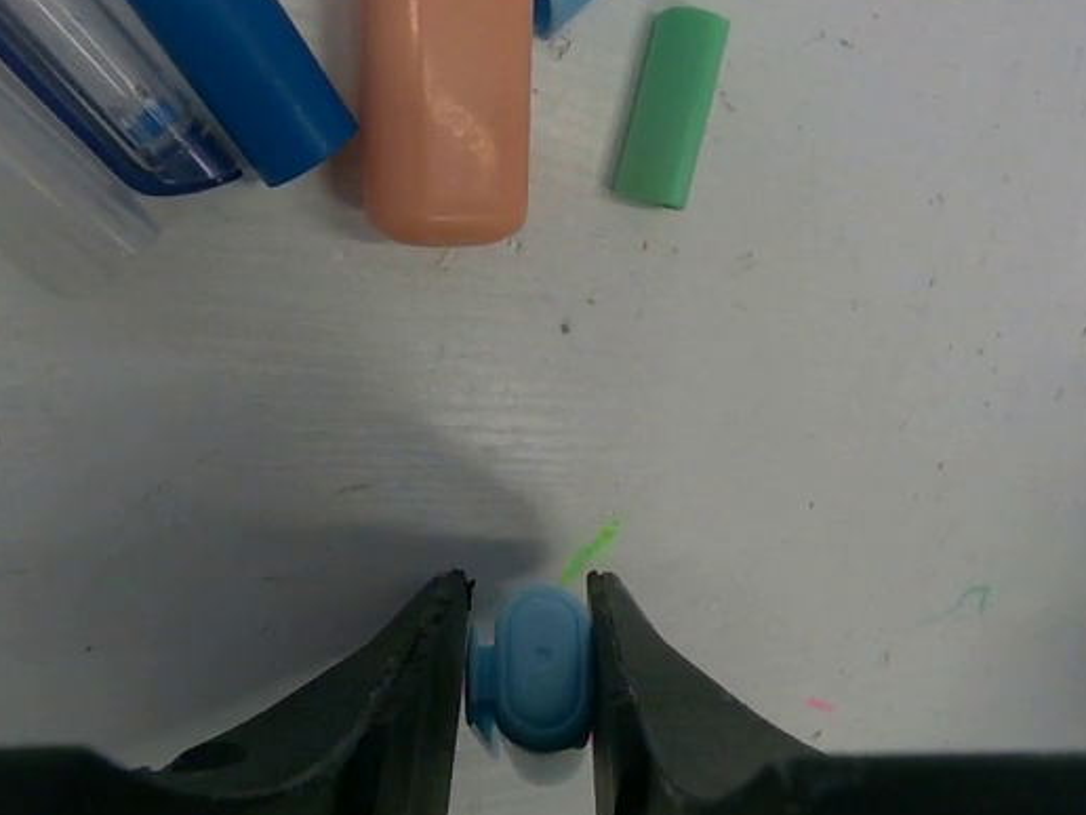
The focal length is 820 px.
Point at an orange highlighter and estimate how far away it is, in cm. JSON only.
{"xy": [447, 1], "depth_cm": 10.2}
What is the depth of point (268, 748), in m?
0.07
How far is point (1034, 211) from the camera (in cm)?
19.5
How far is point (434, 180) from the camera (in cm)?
10.9
